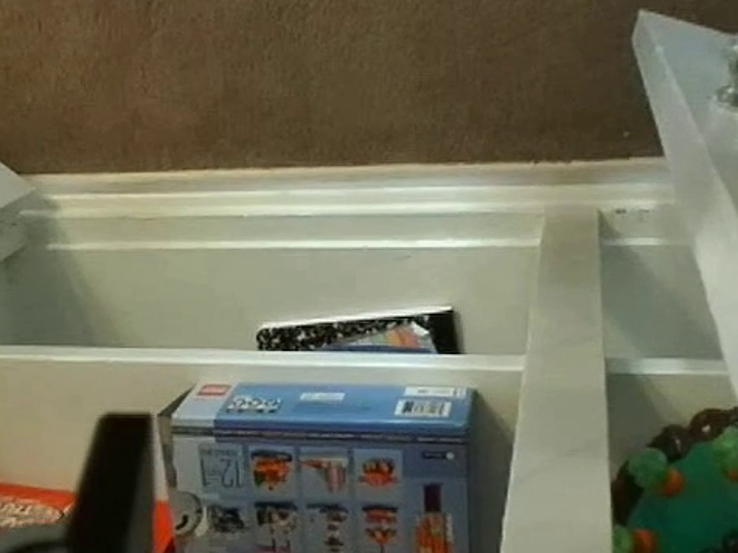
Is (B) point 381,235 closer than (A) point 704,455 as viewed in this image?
No

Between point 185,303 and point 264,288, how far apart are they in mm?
83

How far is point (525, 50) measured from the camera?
108.8cm

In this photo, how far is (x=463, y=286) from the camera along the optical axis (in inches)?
41.57

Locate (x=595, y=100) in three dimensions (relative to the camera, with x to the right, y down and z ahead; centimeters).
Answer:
(20.5, -16.1, 109.2)

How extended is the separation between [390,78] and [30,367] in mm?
478

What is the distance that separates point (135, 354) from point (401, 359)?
19.0 cm

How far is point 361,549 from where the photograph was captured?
0.73 metres

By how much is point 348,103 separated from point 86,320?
1.113 feet

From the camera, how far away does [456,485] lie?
0.71m

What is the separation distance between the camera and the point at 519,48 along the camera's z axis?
108.9 cm

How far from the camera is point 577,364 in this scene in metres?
0.68

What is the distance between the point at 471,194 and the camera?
1063 mm

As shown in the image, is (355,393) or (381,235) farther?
(381,235)

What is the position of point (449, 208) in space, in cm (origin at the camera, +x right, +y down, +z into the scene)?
(7.0, -6.0, 105.2)

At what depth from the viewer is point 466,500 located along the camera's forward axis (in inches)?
28.07

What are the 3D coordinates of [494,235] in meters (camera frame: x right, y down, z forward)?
(0.111, -0.036, 1.053)

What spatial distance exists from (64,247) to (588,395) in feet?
2.11

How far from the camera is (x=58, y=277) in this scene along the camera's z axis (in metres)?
1.12

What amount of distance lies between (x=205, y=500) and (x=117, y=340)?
1.378 feet
